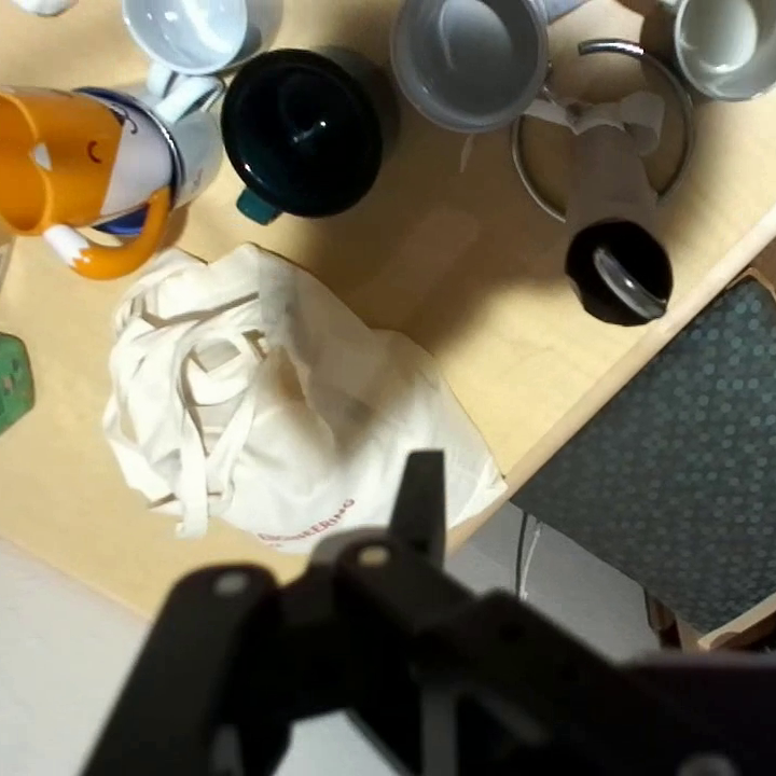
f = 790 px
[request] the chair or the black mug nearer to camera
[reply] black mug
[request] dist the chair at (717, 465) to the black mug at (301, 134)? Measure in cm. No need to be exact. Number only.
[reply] 70
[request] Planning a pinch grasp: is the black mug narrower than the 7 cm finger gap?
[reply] No.
